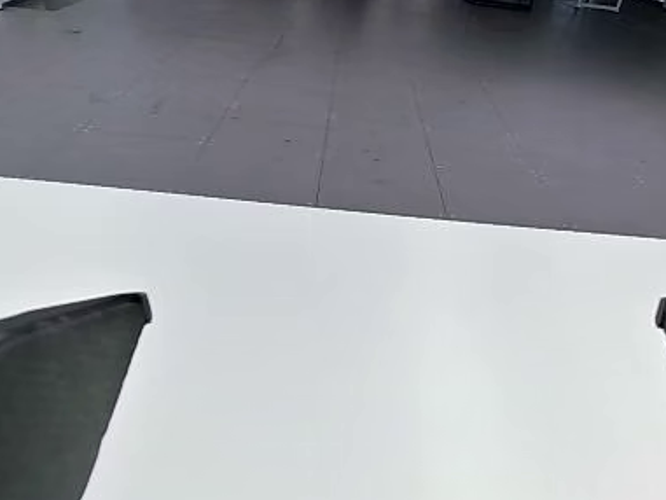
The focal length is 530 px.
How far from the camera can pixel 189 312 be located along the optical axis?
323 millimetres

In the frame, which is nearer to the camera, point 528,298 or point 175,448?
point 175,448

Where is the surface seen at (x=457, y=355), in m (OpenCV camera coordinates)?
(0.073, 0.062, 0.302)

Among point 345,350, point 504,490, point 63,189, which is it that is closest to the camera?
point 504,490

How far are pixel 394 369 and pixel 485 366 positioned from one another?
0.05 meters

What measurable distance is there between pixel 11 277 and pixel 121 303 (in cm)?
28.8

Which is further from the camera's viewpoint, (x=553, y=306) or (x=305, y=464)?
(x=553, y=306)

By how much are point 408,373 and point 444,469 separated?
0.202ft

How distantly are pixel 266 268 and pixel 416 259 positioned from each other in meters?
0.11

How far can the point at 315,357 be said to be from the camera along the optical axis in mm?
297

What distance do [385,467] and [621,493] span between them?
0.365 feet

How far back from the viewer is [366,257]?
381 mm

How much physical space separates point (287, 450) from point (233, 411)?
1.39 inches

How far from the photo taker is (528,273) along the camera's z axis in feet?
1.24

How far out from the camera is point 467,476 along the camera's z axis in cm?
23.4

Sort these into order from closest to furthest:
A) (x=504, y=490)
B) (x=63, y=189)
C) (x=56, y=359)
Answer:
(x=56, y=359), (x=504, y=490), (x=63, y=189)

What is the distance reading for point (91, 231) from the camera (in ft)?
1.27

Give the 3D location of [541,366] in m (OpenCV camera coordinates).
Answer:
(0.122, 0.068, 0.296)

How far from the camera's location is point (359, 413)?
0.866 ft

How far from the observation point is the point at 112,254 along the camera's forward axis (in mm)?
367

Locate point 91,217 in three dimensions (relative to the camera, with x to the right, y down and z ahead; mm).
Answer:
(-167, -22, 403)

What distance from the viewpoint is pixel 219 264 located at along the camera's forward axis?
363 mm

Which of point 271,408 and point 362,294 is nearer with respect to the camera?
point 271,408
